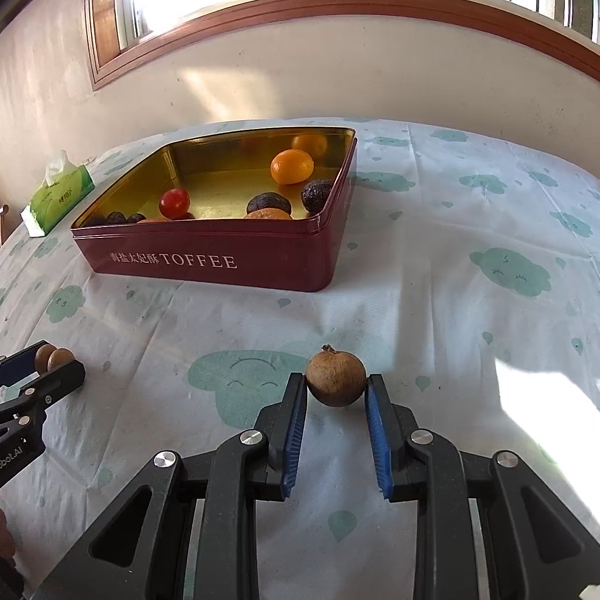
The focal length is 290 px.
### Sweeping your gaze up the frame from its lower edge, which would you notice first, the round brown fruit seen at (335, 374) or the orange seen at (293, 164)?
The round brown fruit.

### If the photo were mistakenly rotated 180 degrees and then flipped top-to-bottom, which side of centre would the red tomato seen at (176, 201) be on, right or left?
Right.

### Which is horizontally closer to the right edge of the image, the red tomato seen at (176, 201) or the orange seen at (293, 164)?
The orange.

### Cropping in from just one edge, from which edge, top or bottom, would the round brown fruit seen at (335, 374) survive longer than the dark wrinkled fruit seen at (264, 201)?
Top.

